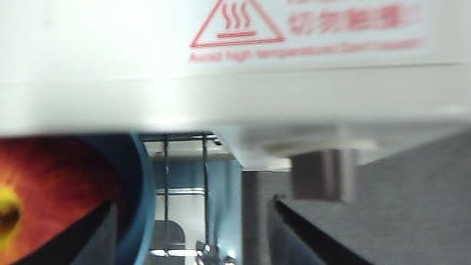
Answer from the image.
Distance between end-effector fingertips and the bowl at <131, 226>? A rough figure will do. 0.06 m
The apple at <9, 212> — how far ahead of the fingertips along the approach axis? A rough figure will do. 0.03 m
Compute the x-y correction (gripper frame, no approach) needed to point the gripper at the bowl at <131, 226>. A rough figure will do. Left: 0.03 m and down: 0.03 m
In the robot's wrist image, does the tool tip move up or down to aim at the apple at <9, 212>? Down
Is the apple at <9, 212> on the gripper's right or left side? Left
